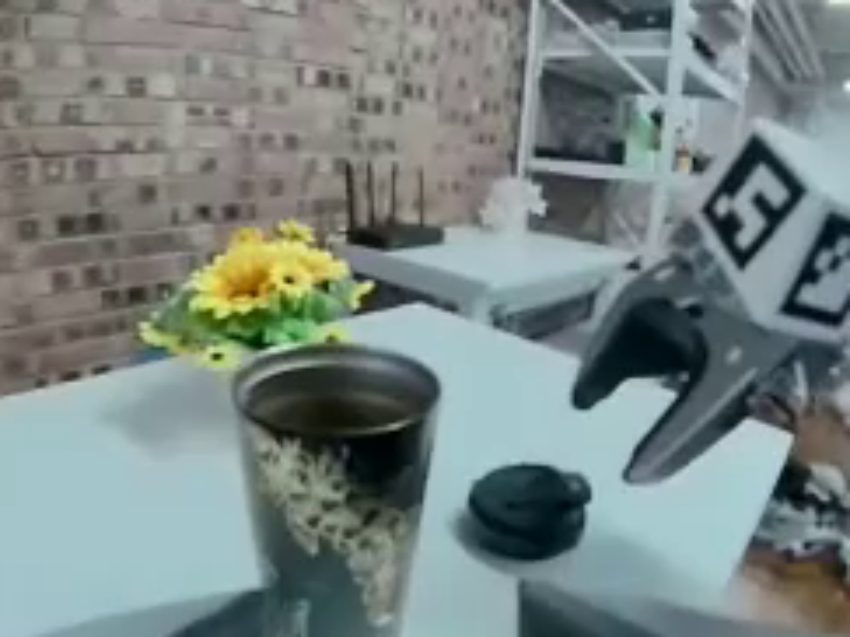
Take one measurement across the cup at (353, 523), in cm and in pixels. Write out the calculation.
True size ≈ 6.3 cm
Opposite edges: (253, 523), (418, 523)
Apparent size = 418 − 253 = 165 px
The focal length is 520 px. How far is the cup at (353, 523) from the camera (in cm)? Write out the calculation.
Distance from the camera = focal length × true size ÷ apparent size = 520 × 6.3 ÷ 165 = 19.9 cm
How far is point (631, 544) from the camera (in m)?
0.350
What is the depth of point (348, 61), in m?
1.370
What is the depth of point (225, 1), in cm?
110.8
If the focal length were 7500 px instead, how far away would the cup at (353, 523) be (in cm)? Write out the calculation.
Distance from the camera = focal length × true size ÷ apparent size = 7500 × 6.3 ÷ 165 = 286.4 cm
